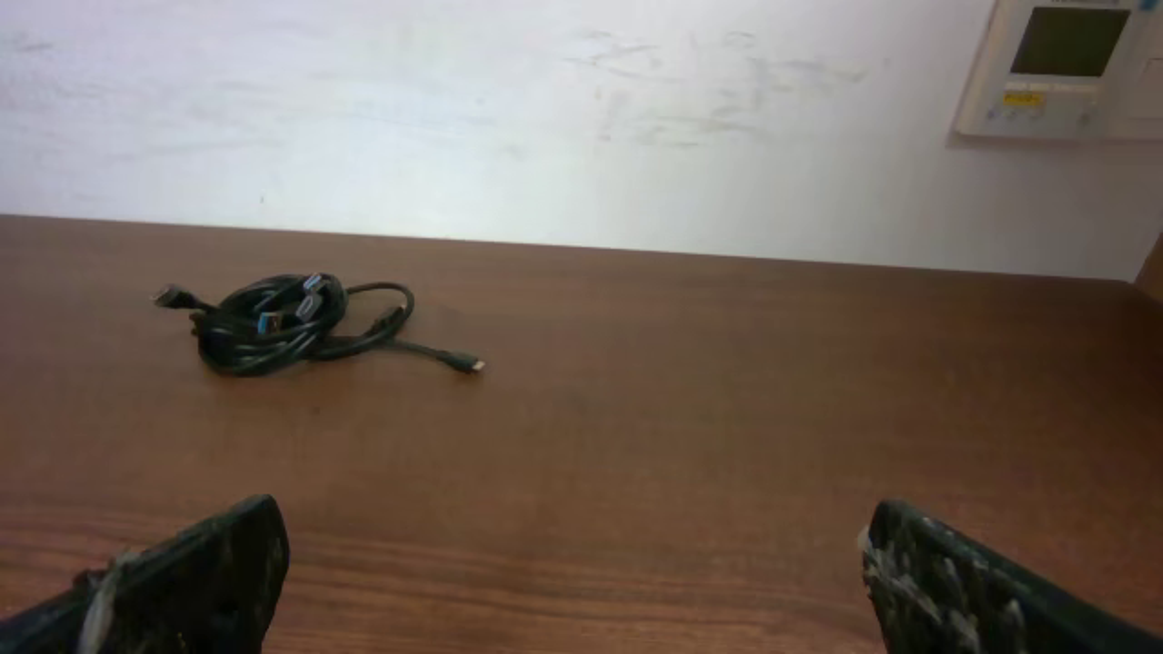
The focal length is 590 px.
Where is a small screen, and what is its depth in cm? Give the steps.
Position in the image: (1073, 66)
Opposite edges: (1021, 39), (1116, 44)
Apparent span = sqrt((1116 - 1021)^2 + (44 - 39)^2) = 95 px
Actual span: about 7.7 cm
Distance = focal length * actual span / apparent span = 590 * 7.7 / 95 = 47.8 cm
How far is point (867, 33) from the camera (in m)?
0.508
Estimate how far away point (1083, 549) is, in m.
0.310
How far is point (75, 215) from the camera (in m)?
0.635
